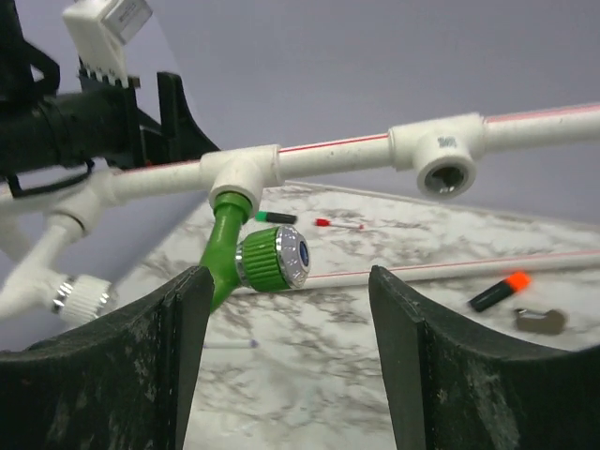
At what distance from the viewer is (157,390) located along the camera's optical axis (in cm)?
9.6

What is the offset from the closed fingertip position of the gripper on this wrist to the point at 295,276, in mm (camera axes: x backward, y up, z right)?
(-53, -7, 2)

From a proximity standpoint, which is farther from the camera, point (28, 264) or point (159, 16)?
point (159, 16)

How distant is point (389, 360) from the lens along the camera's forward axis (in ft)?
0.374

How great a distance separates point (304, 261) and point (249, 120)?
0.775 meters

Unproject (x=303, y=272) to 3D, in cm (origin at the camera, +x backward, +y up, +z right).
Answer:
(-20.8, -2.5, 0.0)

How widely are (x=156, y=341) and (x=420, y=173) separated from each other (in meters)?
0.197

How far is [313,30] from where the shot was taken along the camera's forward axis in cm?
67.7

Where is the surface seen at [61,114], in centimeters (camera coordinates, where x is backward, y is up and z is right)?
(-27.6, 8.6, -18.4)

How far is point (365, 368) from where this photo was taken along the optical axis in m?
0.547

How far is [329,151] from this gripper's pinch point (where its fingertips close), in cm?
14.9

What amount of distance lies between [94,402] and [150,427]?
0.096 ft

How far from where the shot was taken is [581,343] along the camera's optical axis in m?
0.508

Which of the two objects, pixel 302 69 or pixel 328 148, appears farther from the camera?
pixel 302 69

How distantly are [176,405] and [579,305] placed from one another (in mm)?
640

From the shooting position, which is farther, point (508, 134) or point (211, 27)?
point (211, 27)

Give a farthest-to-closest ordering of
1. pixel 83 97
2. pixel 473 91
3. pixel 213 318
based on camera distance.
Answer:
pixel 213 318 → pixel 473 91 → pixel 83 97

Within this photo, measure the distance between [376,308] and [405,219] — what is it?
67.0 centimetres

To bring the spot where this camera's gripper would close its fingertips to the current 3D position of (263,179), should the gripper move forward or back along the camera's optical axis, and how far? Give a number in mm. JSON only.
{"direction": "forward", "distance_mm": 132}

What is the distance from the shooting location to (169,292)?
11.2 centimetres

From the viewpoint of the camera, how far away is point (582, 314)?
0.539m

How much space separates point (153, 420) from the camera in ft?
0.303

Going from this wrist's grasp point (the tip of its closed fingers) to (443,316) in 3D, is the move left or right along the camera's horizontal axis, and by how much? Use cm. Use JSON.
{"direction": "right", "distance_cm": 4.1}

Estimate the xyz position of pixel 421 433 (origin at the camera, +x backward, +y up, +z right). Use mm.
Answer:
(-82, -46, 27)

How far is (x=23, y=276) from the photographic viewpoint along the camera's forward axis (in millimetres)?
257

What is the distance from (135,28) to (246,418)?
49.7 cm

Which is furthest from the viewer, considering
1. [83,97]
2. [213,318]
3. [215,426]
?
[213,318]
